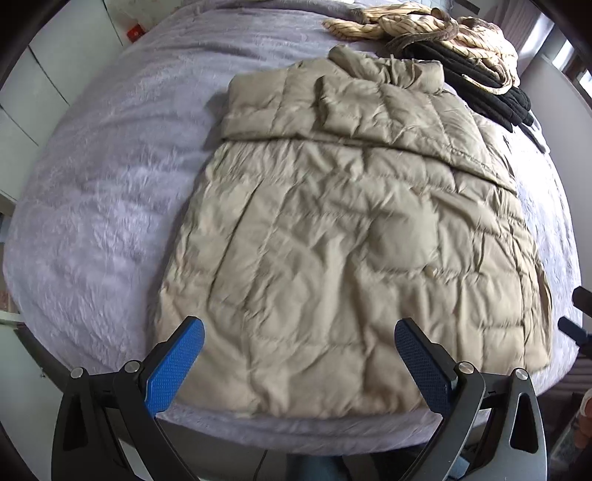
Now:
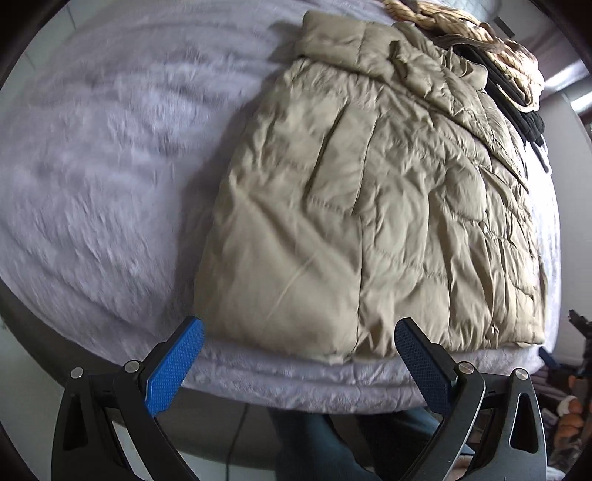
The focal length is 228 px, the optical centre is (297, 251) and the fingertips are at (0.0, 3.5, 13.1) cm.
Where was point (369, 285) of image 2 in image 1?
[255, 365]
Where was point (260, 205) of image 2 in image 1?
[178, 309]
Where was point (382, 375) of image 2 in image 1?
[302, 428]
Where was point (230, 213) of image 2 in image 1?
[160, 318]
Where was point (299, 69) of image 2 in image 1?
[220, 157]
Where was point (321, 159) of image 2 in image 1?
[224, 258]
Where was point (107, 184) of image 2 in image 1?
[101, 287]
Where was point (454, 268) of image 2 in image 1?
[371, 334]
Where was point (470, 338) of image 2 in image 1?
[394, 403]
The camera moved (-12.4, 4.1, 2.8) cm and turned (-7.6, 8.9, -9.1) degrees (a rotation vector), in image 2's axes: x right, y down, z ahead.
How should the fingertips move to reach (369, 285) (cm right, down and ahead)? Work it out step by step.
In image 1: (255, 365)
Lens distortion: large, but it has little effect on this depth
Without the rotation = (255, 365) rotated by (7.6, -8.9, 9.1) degrees = (205, 323)
Disparity in x = 205 - 369 = -164 px
Pixels from centre = 205 - 297 = -92 px
Depth = (focal length · move right - pixels from centre · move ahead) / disparity = (228 · (-12.4) - (-92) · 2.8) / (-164) = (-2827.2 - (-257.6)) / (-164) = -2569.6 / (-164) = 15.7 cm
Right of the camera ≈ 5.2 cm
Down from the camera ≈ 2.4 cm
From the fingertips = (right, down, depth) - fingertips = (5.2, 2.4, 15.7) - (0.0, 3.5, 13.1) = (5.2, -1.1, 2.6) cm
Between the fingers? no
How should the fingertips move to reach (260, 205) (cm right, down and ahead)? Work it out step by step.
In image 1: (178, 309)
Lens distortion: too large to triangulate
Depth by eye ≈ 15.3 cm
Right of the camera = (x - centre x) · depth / focal length = (260 - 297) · 15.3 / 228 = -2.5 cm
Down from the camera = (y - centre y) · depth / focal length = (205 - 251) · 15.3 / 228 = -3.1 cm
From the fingertips = (right, down, depth) - fingertips = (-2.5, -3.1, 15.3) - (0.0, 3.5, 13.1) = (-2.5, -6.6, 2.2) cm
Between the fingers? no
